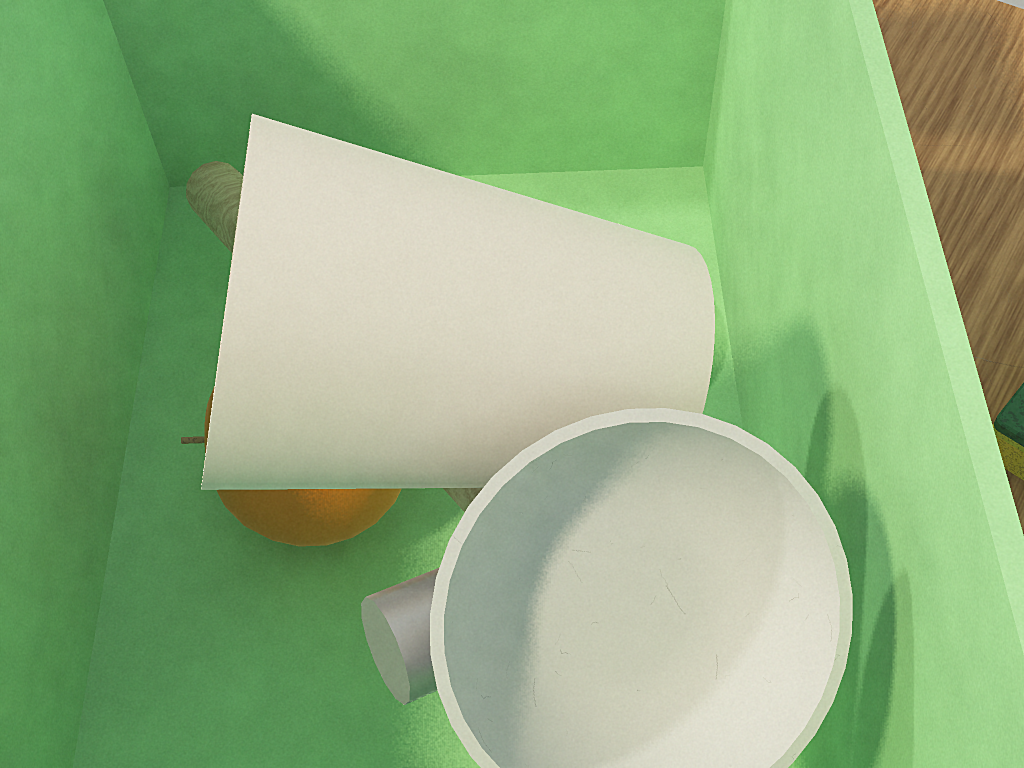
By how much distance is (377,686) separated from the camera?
45.7 centimetres

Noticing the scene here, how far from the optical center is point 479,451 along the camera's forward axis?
0.297 meters

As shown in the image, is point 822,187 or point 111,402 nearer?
point 822,187

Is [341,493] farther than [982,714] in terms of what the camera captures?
Yes

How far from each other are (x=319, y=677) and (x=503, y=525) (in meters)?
0.196

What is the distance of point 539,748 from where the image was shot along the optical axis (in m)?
0.292

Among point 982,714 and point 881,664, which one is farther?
point 881,664

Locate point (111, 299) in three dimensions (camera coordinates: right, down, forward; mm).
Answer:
(-158, -33, 505)

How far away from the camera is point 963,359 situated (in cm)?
26.7

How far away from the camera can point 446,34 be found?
527mm

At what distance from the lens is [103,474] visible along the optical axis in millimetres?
487

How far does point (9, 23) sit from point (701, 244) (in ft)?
0.972

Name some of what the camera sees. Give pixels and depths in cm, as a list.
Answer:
- bowl (642, 602): 30.5 cm

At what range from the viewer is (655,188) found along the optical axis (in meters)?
0.588

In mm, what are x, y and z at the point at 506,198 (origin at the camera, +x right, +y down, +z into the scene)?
(-1, -44, 306)

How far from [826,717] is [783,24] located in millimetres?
217

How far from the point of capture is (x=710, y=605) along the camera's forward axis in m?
0.307

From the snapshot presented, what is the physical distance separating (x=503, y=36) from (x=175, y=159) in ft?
0.537
